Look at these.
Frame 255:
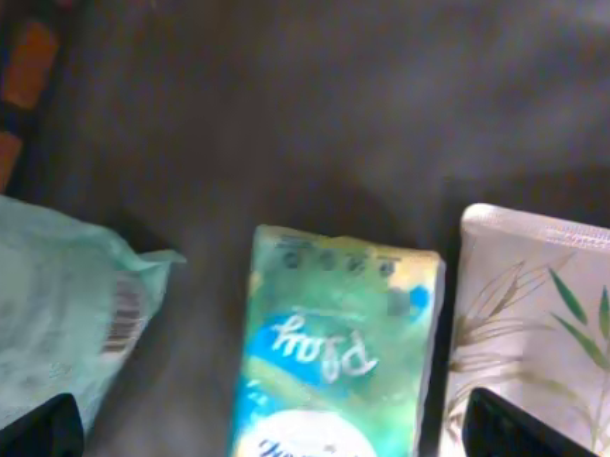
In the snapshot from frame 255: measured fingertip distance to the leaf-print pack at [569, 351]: 7.9 centimetres
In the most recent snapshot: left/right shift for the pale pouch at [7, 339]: left: 6.8 centimetres
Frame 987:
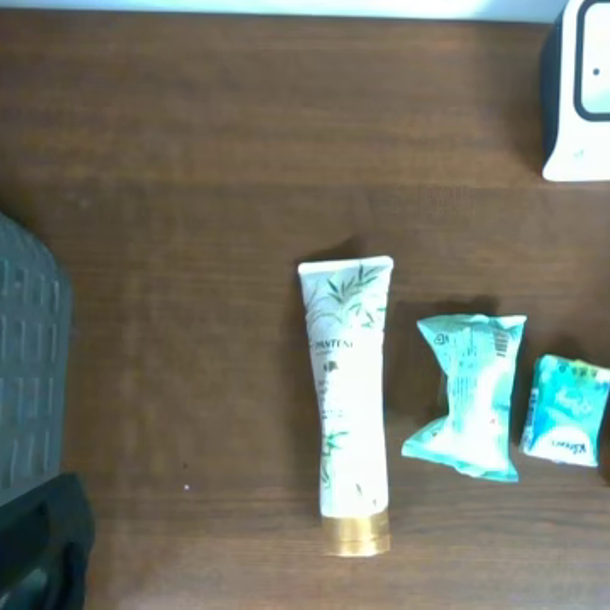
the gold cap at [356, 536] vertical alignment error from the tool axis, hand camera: down: 23.6 centimetres
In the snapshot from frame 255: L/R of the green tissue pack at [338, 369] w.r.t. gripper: right
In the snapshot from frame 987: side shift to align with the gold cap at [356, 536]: left: 0.7 centimetres
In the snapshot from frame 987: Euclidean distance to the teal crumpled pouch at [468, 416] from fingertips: 30.0 centimetres
